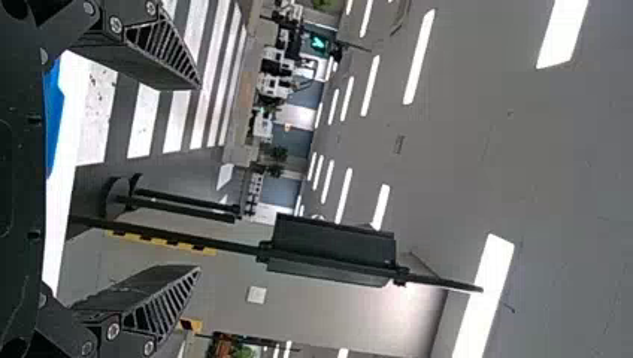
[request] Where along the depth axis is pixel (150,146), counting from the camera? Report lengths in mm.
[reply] 2649 millimetres
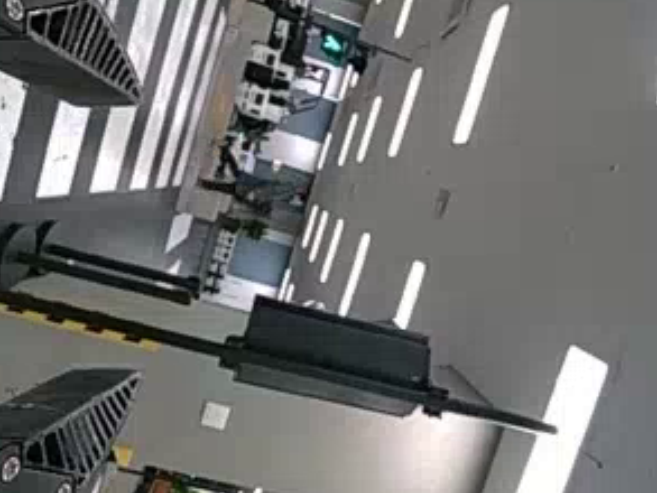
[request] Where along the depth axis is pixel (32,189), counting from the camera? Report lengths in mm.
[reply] 2211 millimetres
